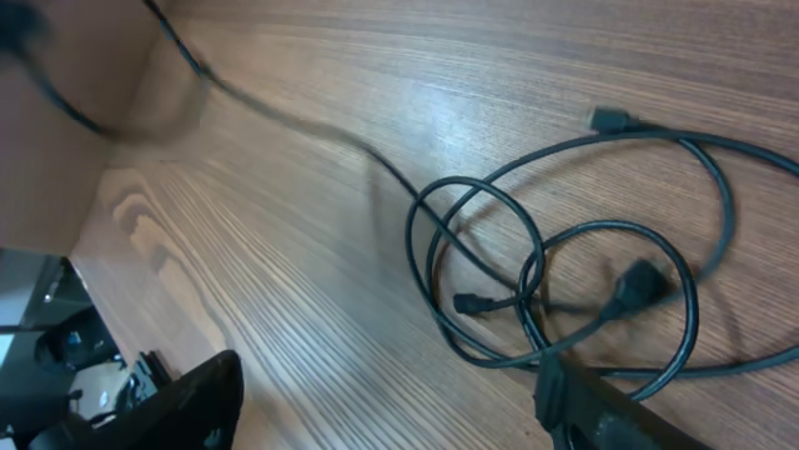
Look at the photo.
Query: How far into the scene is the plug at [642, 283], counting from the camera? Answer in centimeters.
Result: It's roughly 24.9 cm from the lens.
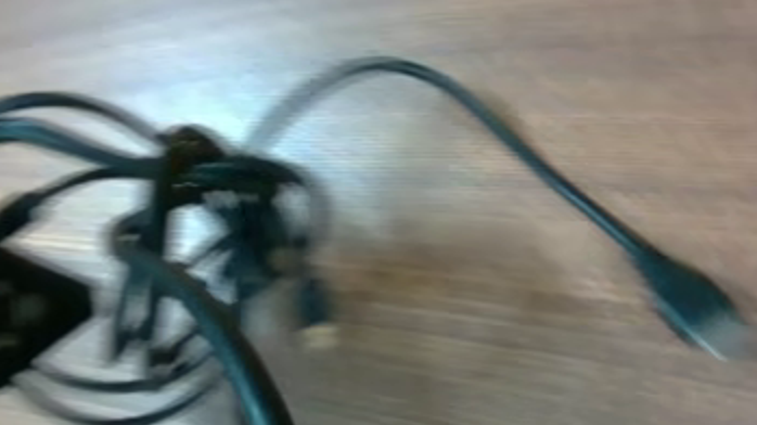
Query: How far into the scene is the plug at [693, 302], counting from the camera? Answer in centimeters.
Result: It's roughly 26.5 cm from the lens.
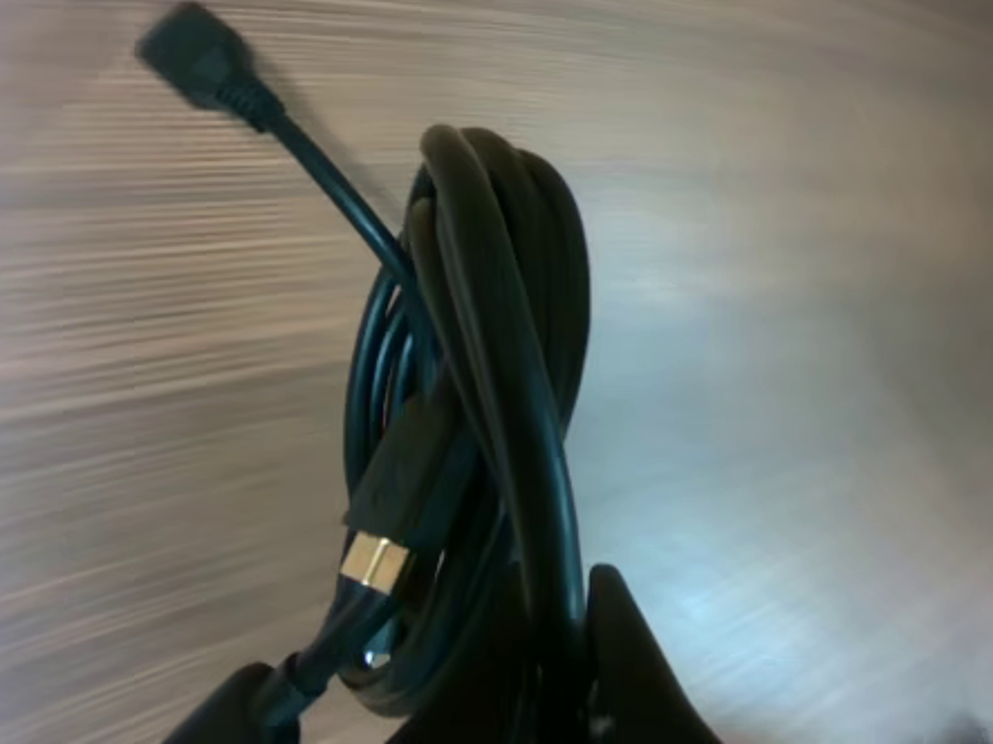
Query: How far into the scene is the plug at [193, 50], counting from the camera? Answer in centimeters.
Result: It's roughly 19.2 cm from the lens.
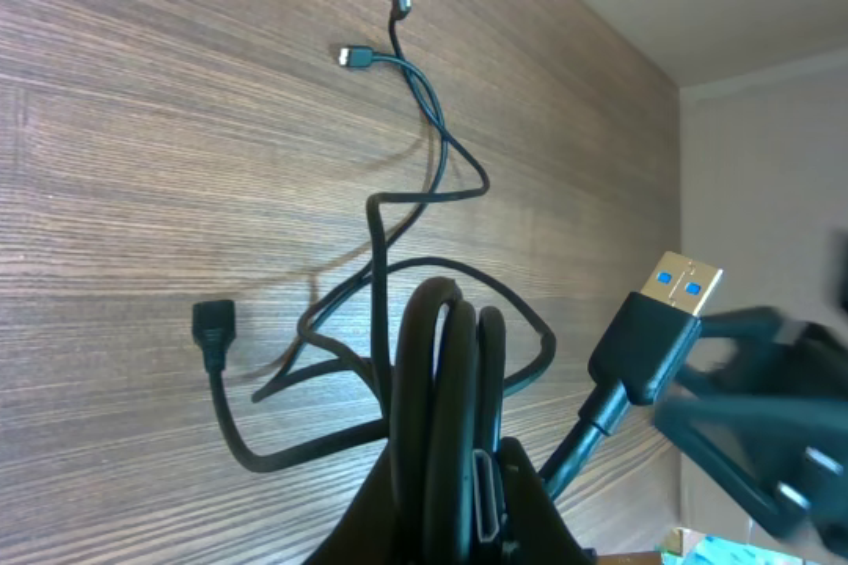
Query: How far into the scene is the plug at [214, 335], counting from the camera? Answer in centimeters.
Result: It's roughly 31.3 cm from the lens.
